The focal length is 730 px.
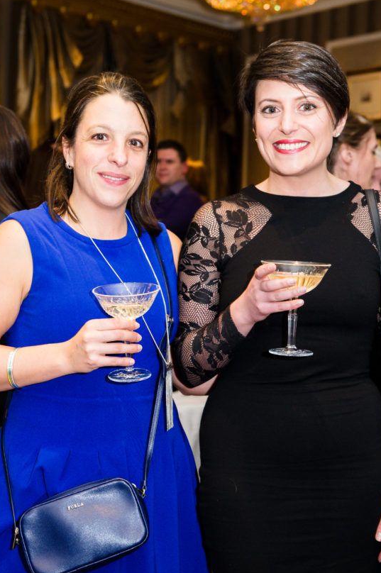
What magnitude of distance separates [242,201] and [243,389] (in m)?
0.48

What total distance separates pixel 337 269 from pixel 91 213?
0.61m

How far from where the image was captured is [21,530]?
1528 millimetres

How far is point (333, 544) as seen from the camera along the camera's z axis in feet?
5.77

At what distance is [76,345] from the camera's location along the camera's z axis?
1.45 meters

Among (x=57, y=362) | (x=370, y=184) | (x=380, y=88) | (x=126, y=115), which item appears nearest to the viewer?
(x=57, y=362)

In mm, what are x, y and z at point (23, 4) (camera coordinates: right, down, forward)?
(-1651, -2779, 7353)

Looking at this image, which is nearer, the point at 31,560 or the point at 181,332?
the point at 31,560

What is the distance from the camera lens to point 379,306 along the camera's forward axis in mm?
1862

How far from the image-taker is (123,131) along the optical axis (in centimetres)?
176

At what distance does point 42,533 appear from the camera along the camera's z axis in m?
1.53

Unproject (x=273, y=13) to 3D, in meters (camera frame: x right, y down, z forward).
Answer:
(0.72, -2.38, 6.47)

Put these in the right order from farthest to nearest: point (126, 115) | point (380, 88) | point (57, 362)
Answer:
point (380, 88) → point (126, 115) → point (57, 362)

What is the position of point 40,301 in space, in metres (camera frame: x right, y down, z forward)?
(-0.34, 0.03, 1.65)

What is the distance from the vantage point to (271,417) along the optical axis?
1.73 m

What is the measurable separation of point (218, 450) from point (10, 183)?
4.36ft

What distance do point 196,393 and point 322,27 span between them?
7.53 m

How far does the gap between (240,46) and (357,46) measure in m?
1.99

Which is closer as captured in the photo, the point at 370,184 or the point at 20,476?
the point at 20,476

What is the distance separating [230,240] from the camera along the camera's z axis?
1817 millimetres

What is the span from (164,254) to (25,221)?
387mm

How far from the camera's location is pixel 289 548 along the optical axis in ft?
5.70

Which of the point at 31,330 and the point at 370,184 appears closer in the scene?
the point at 31,330
